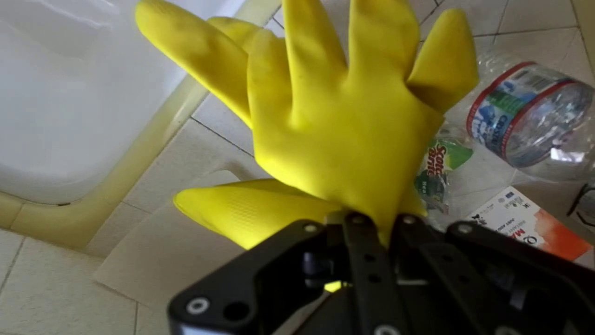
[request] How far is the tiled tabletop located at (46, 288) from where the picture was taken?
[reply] Roughly 0.292 meters.
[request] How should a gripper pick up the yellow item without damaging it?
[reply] Pinch a fold of the soft material firmly and lift it gently so it doesn't snag or tear.
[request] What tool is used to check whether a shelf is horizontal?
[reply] A spirit level
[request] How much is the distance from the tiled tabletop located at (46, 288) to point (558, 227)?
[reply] Roughly 0.565 meters.
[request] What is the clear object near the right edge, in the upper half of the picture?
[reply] A plastic bottle
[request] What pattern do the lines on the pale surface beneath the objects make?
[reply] A grid of tiles
